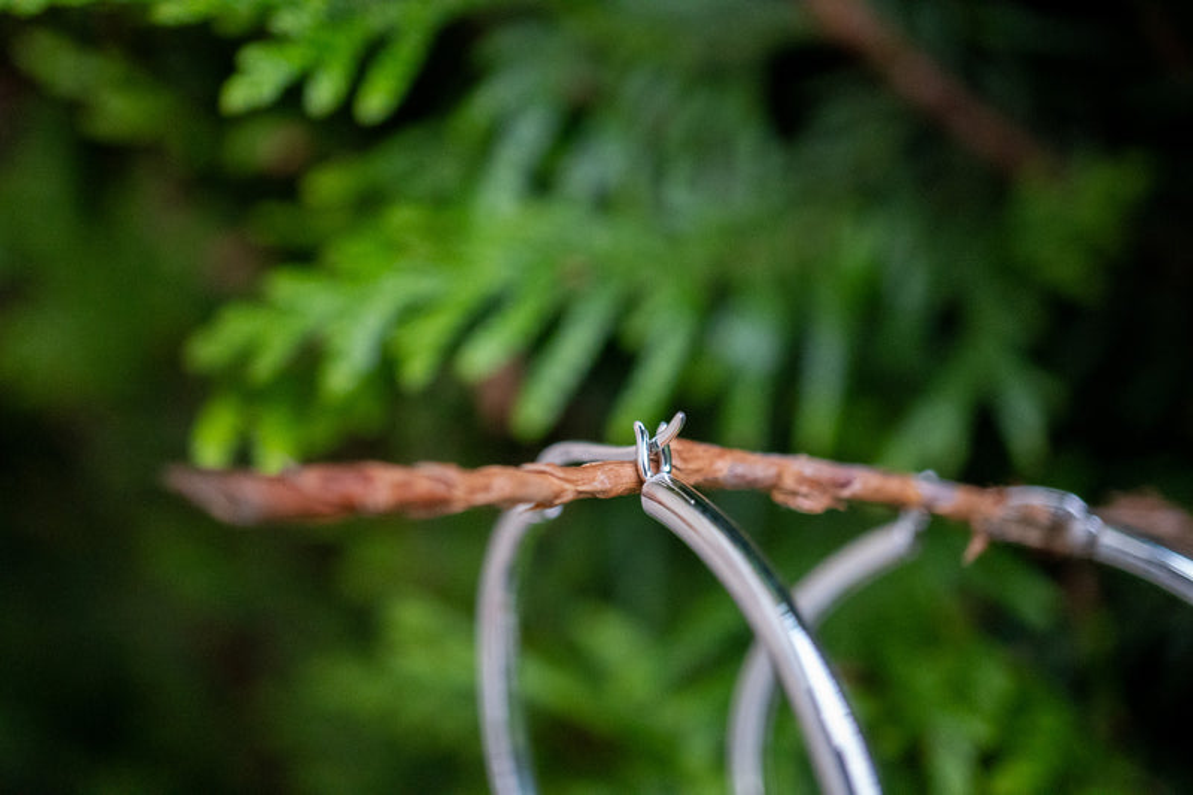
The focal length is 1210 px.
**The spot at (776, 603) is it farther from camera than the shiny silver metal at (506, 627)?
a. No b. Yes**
a. No

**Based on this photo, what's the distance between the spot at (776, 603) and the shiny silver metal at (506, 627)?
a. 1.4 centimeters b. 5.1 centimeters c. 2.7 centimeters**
c. 2.7 centimeters

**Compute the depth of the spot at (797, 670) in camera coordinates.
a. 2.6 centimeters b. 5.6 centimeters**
b. 5.6 centimeters

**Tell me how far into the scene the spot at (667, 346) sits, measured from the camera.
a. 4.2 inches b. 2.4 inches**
a. 4.2 inches

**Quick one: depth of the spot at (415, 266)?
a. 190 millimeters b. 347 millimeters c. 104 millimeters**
c. 104 millimeters

